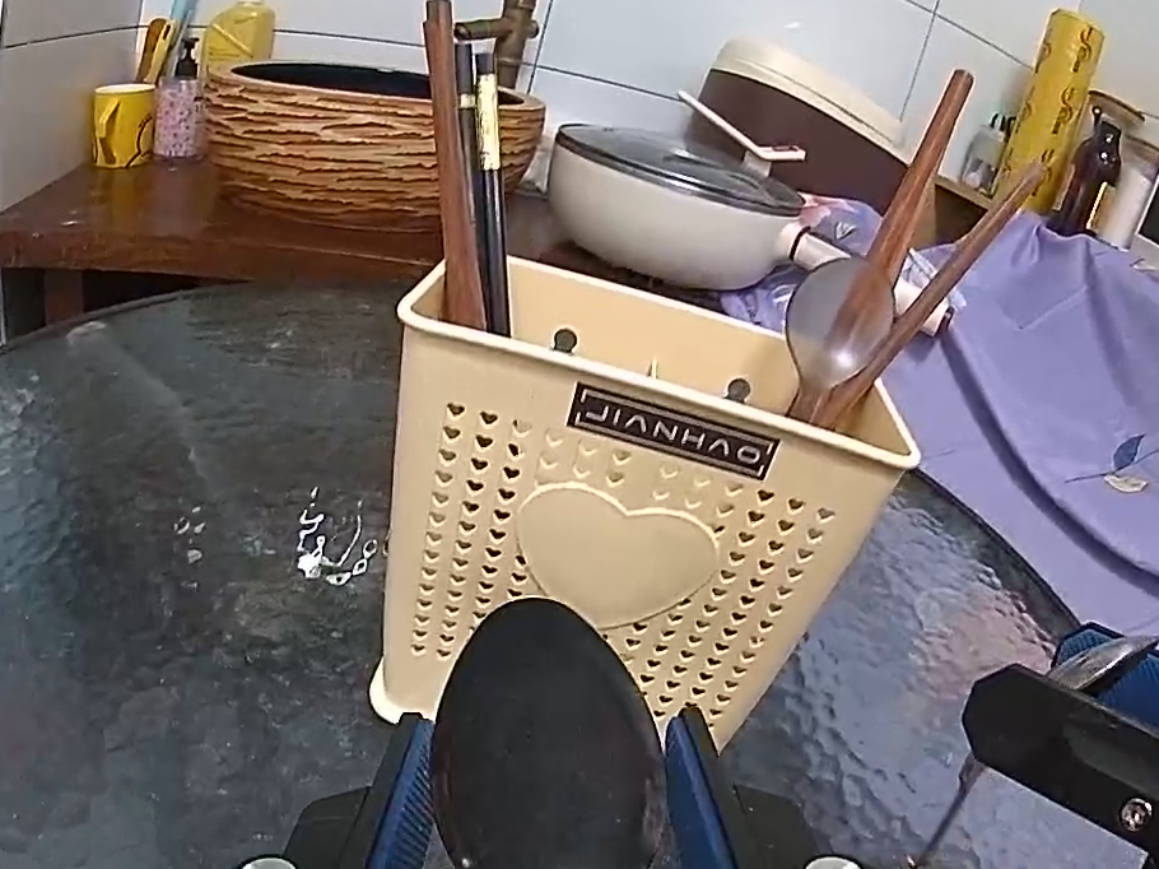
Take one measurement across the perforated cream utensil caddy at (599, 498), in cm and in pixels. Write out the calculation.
Actual size ≈ 13.5 cm
Edge pixels: (394, 484), (874, 519)
Apparent size = √((874 - 394)² + (519 - 484)²) = 481 px
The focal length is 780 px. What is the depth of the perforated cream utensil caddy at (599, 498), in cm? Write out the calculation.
Distance from the camera = focal length × actual size / apparent size = 780 × 13.5 / 481 = 21.9 cm
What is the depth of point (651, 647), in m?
0.242
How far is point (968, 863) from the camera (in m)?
0.277
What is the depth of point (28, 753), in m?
0.222
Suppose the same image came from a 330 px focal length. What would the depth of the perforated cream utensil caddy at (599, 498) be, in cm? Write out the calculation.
Distance from the camera = focal length × actual size / apparent size = 330 × 13.5 / 481 = 9.3 cm
